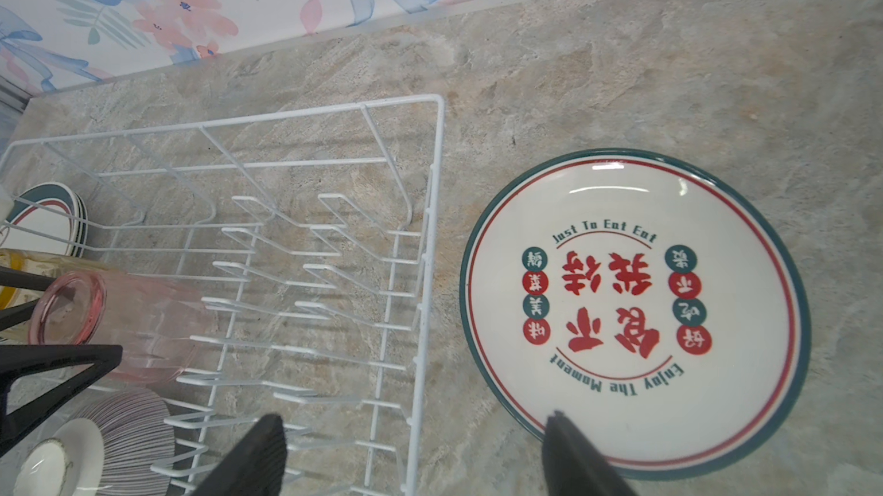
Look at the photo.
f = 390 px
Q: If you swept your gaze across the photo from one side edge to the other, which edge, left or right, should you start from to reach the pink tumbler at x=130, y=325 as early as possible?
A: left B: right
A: A: left
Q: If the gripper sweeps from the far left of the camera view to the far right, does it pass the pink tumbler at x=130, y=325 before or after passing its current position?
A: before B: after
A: A: before
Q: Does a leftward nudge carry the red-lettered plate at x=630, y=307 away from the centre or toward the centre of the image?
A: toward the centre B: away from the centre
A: A: toward the centre
